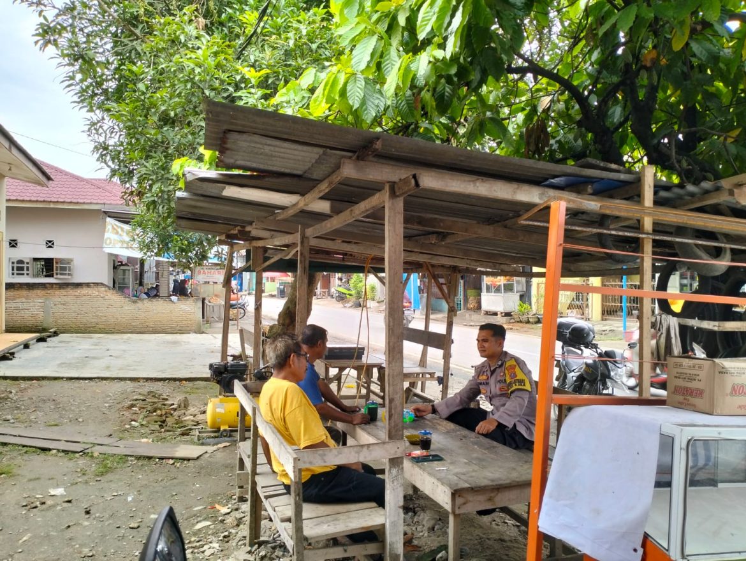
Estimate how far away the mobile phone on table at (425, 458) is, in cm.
362.5
